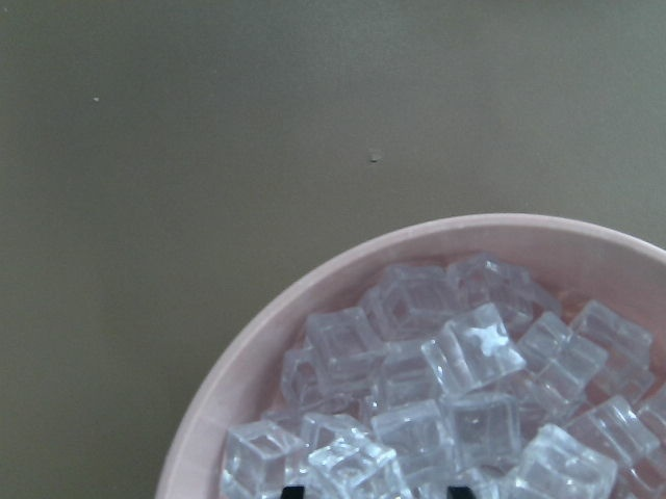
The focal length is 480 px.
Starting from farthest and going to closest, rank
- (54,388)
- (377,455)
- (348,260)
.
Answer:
(54,388) → (377,455) → (348,260)

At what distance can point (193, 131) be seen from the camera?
240mm

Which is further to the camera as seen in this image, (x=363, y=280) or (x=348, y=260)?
(x=363, y=280)

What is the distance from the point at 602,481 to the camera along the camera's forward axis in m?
0.160

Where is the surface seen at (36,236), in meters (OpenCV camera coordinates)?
(-0.147, -0.006, 0.237)

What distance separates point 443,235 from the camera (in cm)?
14.1

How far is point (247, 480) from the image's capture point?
16.3 cm

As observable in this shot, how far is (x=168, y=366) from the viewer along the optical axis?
23.3 centimetres

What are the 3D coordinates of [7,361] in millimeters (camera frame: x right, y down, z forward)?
(-159, 55, 233)

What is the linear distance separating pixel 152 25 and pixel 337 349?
19.0cm

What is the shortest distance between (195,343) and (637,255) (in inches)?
7.36

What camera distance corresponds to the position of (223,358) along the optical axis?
135mm

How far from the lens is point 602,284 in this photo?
6.42 inches

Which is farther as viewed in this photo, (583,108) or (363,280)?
(583,108)

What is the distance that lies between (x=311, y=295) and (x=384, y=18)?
16.5cm

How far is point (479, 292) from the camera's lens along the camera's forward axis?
0.566 ft

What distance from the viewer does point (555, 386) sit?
16.5 cm

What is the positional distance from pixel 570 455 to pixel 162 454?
6.99 inches

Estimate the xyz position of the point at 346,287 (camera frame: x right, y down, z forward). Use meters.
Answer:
(0.004, 0.014, 0.164)

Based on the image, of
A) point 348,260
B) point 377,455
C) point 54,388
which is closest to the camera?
point 348,260

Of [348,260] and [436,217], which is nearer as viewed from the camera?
[348,260]

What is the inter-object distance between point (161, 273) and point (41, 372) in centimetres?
7.5

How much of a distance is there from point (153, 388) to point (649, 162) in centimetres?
26.7
